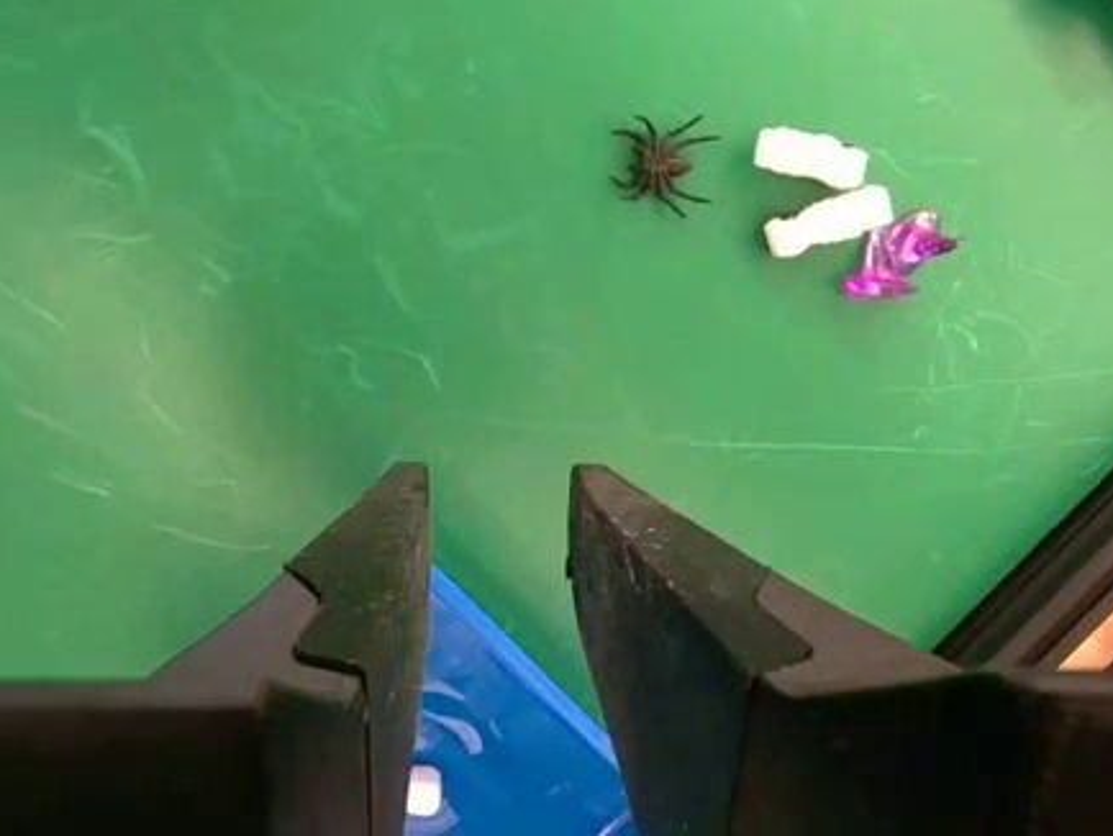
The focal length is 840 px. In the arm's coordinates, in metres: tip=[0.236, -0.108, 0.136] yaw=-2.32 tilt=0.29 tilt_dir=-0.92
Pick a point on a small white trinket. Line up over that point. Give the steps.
Small white trinket: pixel (798, 155)
Where the gripper would land: (451, 394)
Gap right in the picture ≈ 0.102 m
Gap up in the picture ≈ 0.071 m
Picture right, in the arm's axes = (cos(yaw), sin(yaw)) = (cos(-2.32), sin(-2.32)) = (-0.681, -0.732)
Picture up, in the arm's axes = (-sin(yaw), cos(yaw)) = (0.732, -0.681)
Move = gap right × picture right + gap up × picture up = 0.102 × (-0.681, -0.732) + 0.071 × (0.732, -0.681) = (-0.017, -0.123) m
Target = tip + move = (0.236, -0.108) + (-0.017, -0.123) = (0.219, -0.231) m
Distance to move = √((-0.017)² + (-0.123)²) = 0.124 m
Lined up already (within 0.02 m)? 0.124 ≥ 0.02, so no
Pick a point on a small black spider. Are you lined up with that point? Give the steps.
Small black spider: pixel (657, 167)
Where the gripper would land: (451, 394)
Gap right in the picture ≈ 0.061 m
Gap up in the picture ≈ 0.068 m
Picture right, in the arm's axes = (cos(yaw), sin(yaw)) = (cos(-2.32), sin(-2.32)) = (-0.681, -0.732)
Picture up, in the arm's axes = (-sin(yaw), cos(yaw)) = (0.732, -0.681)
Move = gap right × picture right + gap up × picture up = 0.061 × (-0.681, -0.732) + 0.068 × (0.732, -0.681) = (0.008, -0.091) m
Target = tip + move = (0.236, -0.108) + (0.008, -0.091) = (0.244, -0.199) m
Distance to move = √(0.008² + (-0.091)²) = 0.091 m
Lined up (within 0.02 m)? 0.091 ≥ 0.02, so no
